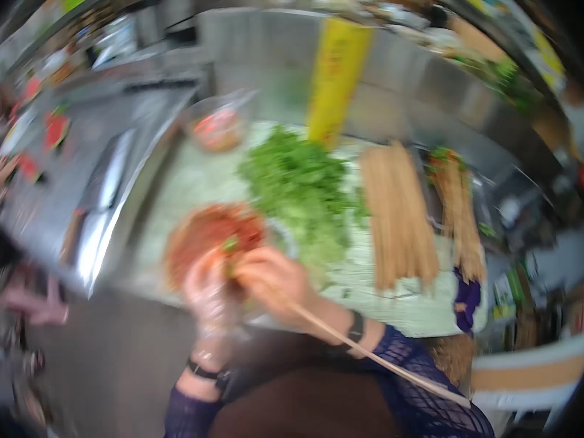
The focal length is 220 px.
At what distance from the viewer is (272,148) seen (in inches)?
20.11

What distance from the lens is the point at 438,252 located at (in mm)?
472

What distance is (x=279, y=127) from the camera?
0.553 m

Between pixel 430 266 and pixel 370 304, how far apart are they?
189 millimetres

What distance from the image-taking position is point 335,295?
417 mm

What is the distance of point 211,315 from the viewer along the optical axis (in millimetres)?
268

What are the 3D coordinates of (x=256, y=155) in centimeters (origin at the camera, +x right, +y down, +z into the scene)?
(-8.3, -15.2, 51.5)

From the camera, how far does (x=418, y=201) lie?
0.524 meters

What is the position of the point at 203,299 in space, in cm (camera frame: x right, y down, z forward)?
(-11.8, 10.9, 27.1)

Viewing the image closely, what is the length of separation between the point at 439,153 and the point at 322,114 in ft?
1.340

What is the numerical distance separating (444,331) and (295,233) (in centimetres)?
44.7

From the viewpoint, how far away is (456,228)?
45.8 cm

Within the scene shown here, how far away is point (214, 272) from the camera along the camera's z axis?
278 mm

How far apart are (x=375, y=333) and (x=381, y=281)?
0.170 metres

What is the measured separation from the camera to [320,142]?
51.6 centimetres

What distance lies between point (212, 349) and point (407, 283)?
0.416m

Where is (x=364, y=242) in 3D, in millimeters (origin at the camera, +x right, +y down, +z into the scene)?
(163, 51, 478)
